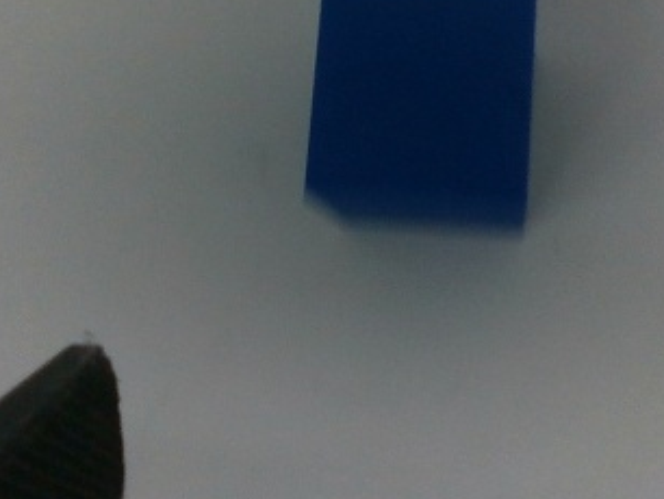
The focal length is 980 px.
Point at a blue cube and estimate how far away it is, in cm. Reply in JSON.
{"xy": [426, 100], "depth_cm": 21.9}
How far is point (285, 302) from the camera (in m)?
0.27
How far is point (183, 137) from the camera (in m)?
0.28
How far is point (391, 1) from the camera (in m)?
0.23
